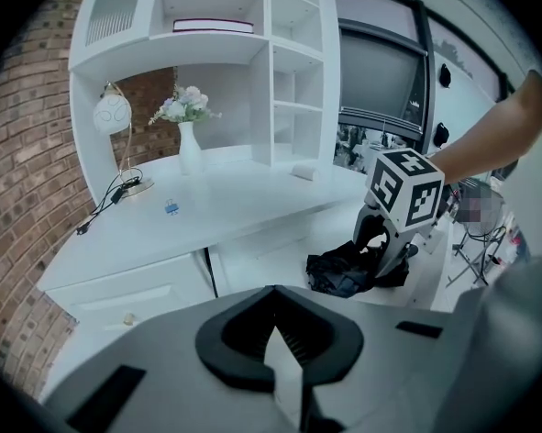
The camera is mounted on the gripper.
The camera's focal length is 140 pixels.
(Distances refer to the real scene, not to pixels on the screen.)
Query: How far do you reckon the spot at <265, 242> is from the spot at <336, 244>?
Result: 189 mm or so.
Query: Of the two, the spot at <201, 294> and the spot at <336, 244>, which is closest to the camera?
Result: Looks like the spot at <201, 294>.
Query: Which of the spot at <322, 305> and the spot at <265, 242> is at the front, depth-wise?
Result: The spot at <322, 305> is nearer.
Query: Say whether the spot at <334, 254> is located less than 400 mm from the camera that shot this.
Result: Yep.
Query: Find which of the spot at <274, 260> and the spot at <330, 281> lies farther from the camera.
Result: Looks like the spot at <274, 260>.
